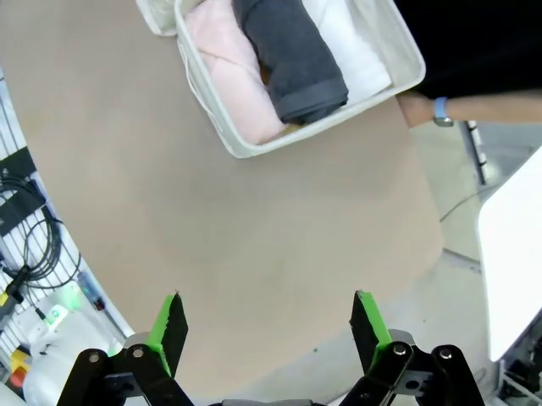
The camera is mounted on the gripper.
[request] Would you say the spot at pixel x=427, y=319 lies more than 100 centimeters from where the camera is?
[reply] yep
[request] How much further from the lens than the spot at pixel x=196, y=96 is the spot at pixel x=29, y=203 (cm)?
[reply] 6.6 centimeters
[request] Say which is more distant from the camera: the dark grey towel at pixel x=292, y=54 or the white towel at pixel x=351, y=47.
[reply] the white towel
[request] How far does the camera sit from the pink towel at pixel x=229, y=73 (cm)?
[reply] 35.2 centimeters
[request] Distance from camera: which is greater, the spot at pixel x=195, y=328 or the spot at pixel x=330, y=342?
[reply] the spot at pixel x=330, y=342
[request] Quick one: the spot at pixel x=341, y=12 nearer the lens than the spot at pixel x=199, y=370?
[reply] yep
